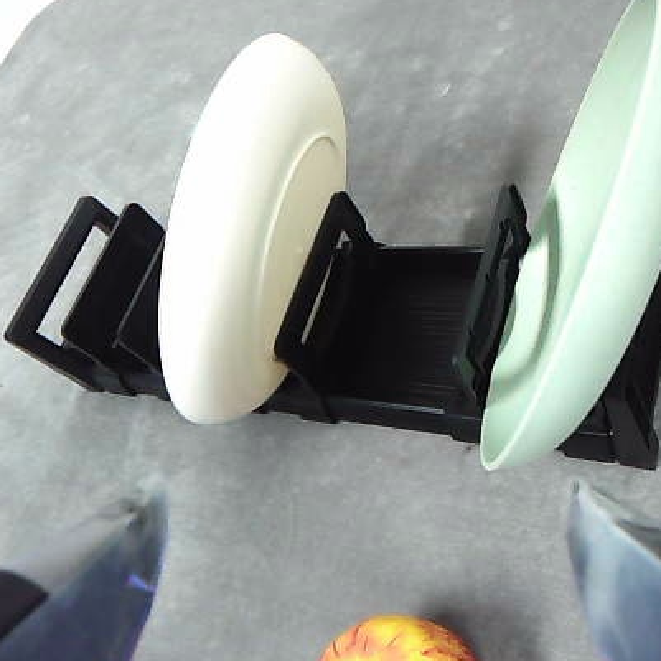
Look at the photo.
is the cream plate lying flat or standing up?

It's standing upright on its edge.

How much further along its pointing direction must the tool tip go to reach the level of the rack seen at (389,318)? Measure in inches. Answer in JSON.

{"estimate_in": 12.2}

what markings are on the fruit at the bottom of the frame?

red streaks over yellow-orange

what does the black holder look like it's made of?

It looks like black plastic, though it could be coated metal.

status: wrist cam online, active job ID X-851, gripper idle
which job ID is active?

The active job ID is X-851.

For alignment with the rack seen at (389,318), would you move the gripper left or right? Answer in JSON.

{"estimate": "right"}

